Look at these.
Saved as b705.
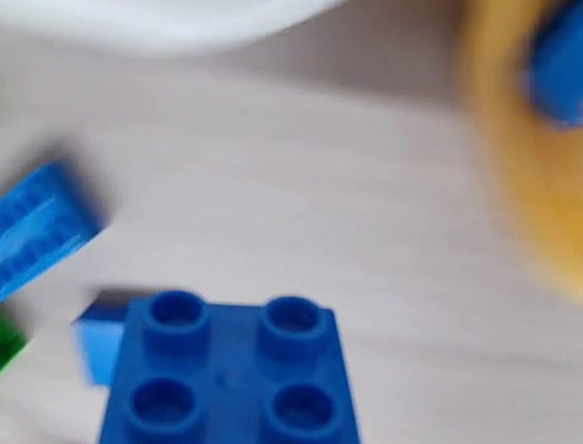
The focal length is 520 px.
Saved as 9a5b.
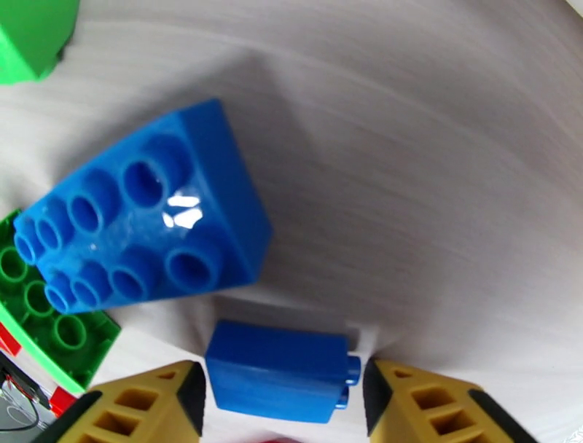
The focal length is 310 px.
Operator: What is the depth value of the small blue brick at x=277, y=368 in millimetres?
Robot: around 72 mm
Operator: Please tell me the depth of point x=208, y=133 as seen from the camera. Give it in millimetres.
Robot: around 48 mm
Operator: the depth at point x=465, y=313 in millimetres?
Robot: around 75 mm
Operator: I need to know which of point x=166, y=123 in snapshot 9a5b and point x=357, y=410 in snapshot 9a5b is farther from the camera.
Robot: point x=357, y=410 in snapshot 9a5b
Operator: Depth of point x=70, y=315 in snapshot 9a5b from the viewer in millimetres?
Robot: around 80 mm
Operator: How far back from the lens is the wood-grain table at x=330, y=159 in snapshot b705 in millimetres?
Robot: around 168 mm
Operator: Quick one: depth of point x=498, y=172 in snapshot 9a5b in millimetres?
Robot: around 55 mm
